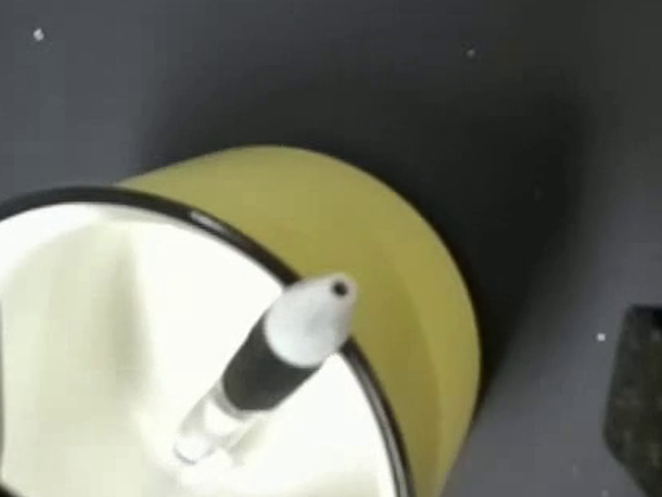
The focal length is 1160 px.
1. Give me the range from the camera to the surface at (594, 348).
about 9.9in
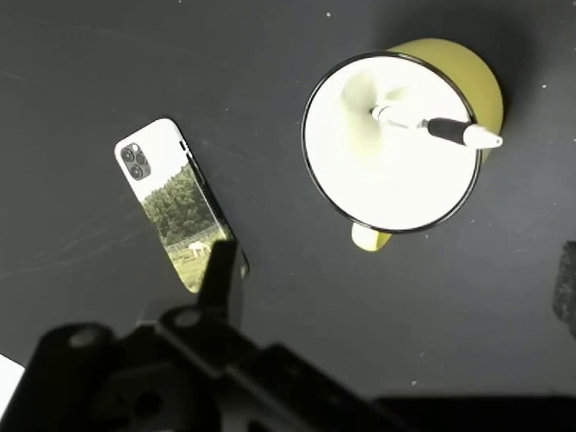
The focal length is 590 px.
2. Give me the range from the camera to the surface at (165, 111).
about 19.0in
